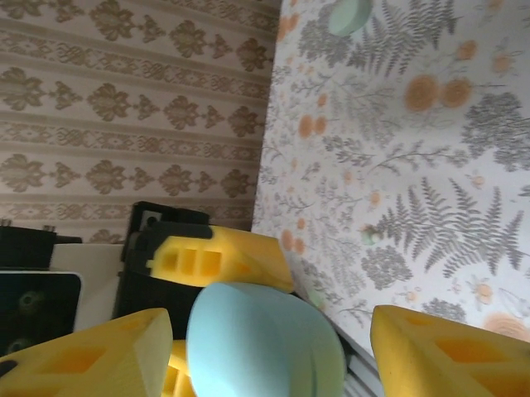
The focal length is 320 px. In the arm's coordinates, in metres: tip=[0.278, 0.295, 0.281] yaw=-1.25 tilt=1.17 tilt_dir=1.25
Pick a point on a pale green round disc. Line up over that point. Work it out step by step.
Pale green round disc: pixel (350, 14)
Going straight down, the gripper lands at: (271, 321)
Offset right in the picture: about -0.196 m (measured in the arm's xy plane; from this camera angle, the point appears right of the landing spot)
Offset up in the picture: about 0.315 m
Picture right, in the arm's axes = (cos(yaw), sin(yaw)) = (cos(-1.25), sin(-1.25)) = (0.315, -0.949)
Picture up, in the arm's axes = (-sin(yaw), cos(yaw)) = (0.949, 0.315)
Move = offset right * picture right + offset up * picture up = -0.196 * (0.315, -0.949) + 0.315 * (0.949, 0.315) = (0.237, 0.285) m
Goal = tip + move = (0.278, 0.295) + (0.237, 0.285) = (0.515, 0.580) m
Length of the move = sqrt(0.237^2 + 0.285^2) = 0.371 m
Lined up already (within 0.02 m)? 0.371 >= 0.02, so no
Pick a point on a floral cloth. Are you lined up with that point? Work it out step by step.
Floral cloth: pixel (392, 198)
Going straight down, the gripper lands at: (271, 321)
Offset right in the picture: about -0.181 m (measured in the arm's xy plane; from this camera angle, the point appears right of the landing spot)
Offset up in the picture: about 0.074 m
Picture right, in the arm's axes = (cos(yaw), sin(yaw)) = (cos(-1.25), sin(-1.25)) = (0.315, -0.949)
Picture up, in the arm's axes = (-sin(yaw), cos(yaw)) = (0.949, 0.315)
Move = offset right * picture right + offset up * picture up = -0.181 * (0.315, -0.949) + 0.074 * (0.949, 0.315) = (0.013, 0.195) m
Goal = tip + move = (0.278, 0.295) + (0.013, 0.195) = (0.291, 0.490) m
Length of the move = sqrt(0.013^2 + 0.195^2) = 0.195 m
Lined up (within 0.02 m)? 0.195 >= 0.02, so no
